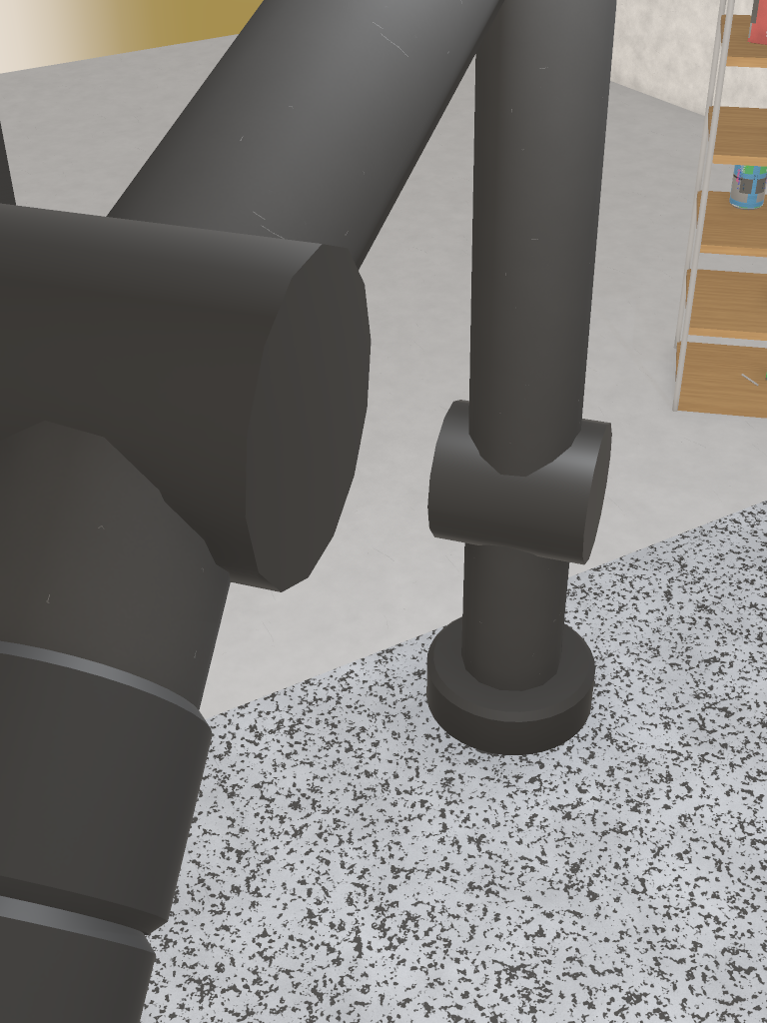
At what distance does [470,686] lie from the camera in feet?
2.462

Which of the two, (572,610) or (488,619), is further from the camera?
(572,610)

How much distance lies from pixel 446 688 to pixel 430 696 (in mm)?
23

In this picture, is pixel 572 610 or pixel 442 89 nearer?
pixel 442 89

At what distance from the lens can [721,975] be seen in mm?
633

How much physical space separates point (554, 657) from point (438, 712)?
0.076m

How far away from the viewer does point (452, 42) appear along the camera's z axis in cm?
35.6

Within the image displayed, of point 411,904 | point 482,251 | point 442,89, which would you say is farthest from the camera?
point 411,904

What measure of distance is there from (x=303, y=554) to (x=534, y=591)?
428mm

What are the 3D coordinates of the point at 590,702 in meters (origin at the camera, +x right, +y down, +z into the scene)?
(0.124, 0.114, 0.768)

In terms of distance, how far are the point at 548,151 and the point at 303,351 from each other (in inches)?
12.65

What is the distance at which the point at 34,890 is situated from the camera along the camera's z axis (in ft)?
0.733

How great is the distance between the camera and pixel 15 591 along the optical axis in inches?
9.62

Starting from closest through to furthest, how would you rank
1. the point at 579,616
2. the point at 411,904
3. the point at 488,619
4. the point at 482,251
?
the point at 482,251 → the point at 411,904 → the point at 488,619 → the point at 579,616

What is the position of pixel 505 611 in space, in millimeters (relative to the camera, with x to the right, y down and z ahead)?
(68, 56, 713)

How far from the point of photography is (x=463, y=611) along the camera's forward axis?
2.457 feet

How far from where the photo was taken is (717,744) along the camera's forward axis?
29.85 inches

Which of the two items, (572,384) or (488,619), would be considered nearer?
(572,384)

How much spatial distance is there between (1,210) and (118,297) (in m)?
0.047

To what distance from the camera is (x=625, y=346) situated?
2859 millimetres

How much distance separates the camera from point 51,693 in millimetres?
233

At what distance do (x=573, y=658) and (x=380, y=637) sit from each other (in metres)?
1.321

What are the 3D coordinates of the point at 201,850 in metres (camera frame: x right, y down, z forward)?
(-0.099, 0.184, 0.700)
